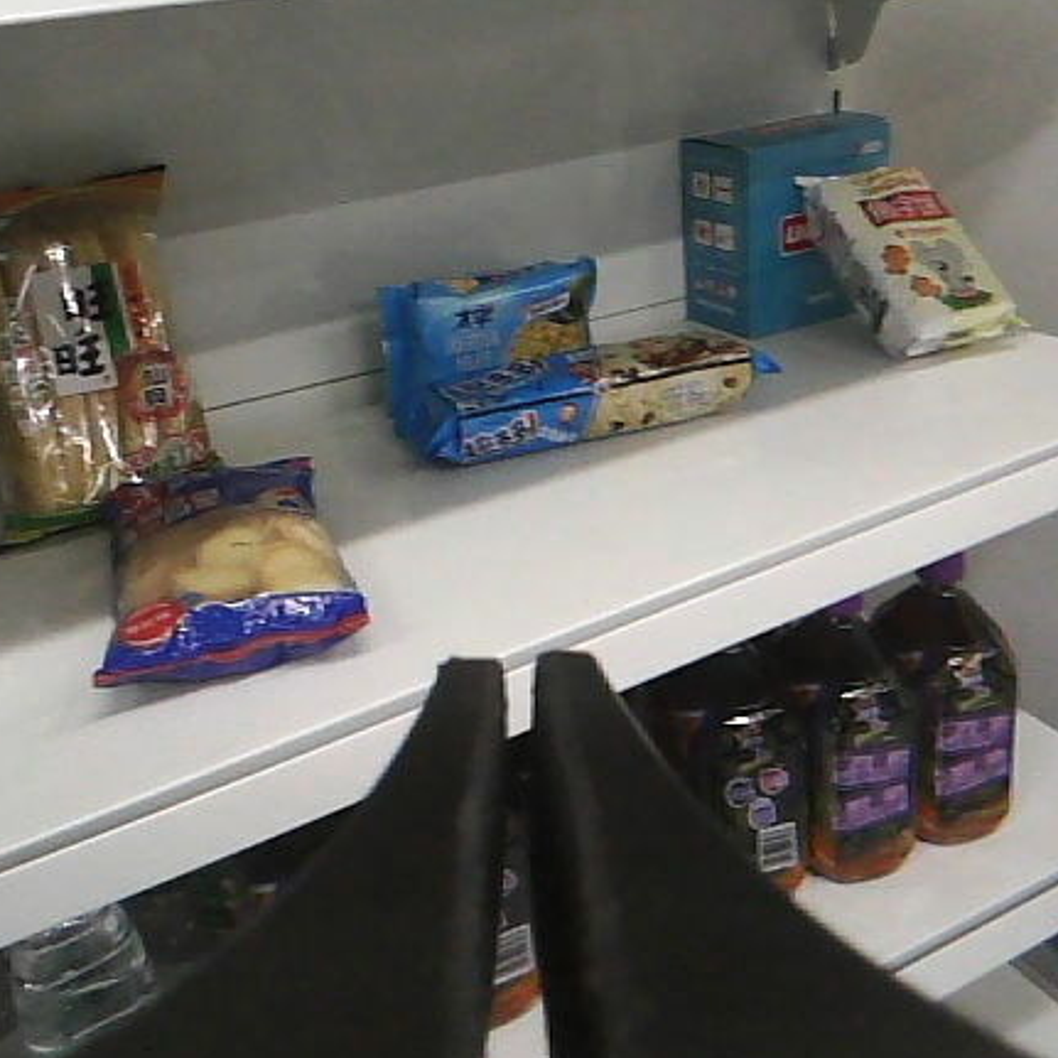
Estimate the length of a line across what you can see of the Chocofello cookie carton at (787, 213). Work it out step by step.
Physical size ≈ 16.1 cm
Edge pixels: (784, 118), (792, 327)
Size in the image = √((792 - 784)² + (327 - 118)²) = 209 px
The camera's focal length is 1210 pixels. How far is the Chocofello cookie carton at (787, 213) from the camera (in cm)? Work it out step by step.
Distance from the camera = focal length · physical size / size in the image = 1210 · 16.1 / 209 = 93.2 cm
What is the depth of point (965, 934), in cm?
75.8
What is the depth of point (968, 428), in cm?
72.4
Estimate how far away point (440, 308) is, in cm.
78.5
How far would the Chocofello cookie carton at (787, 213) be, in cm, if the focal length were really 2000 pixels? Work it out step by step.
Distance from the camera = focal length · physical size / size in the image = 2000 · 16.1 / 209 = 154.1 cm
